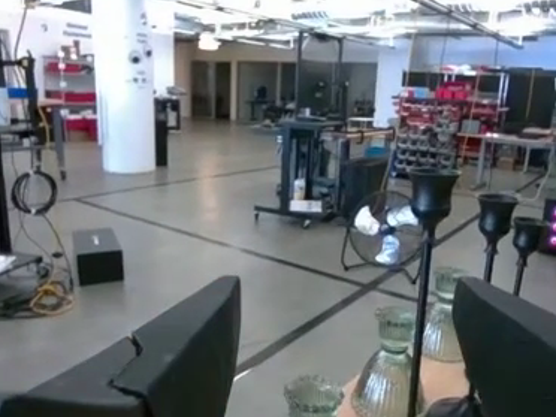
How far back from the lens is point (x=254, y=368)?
about 2.235 m
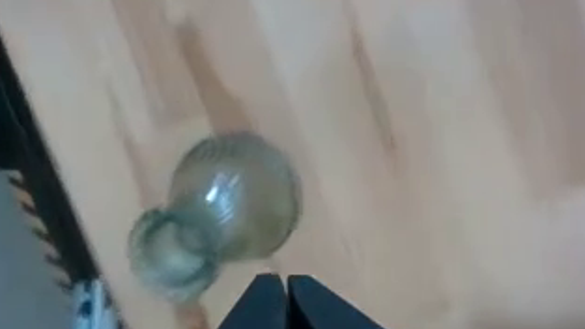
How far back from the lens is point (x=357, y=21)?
about 0.277 m
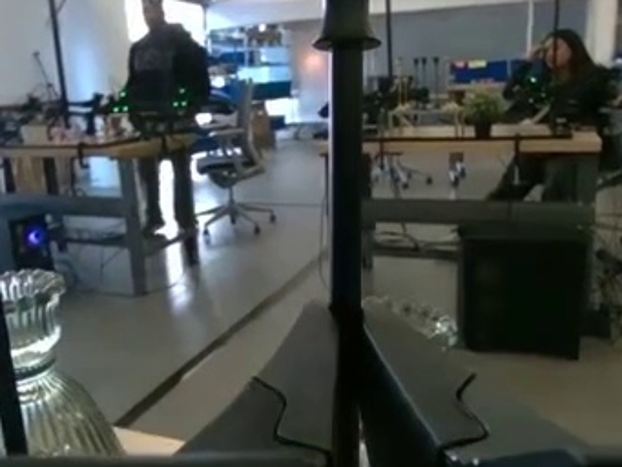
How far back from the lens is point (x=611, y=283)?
about 2.853 m
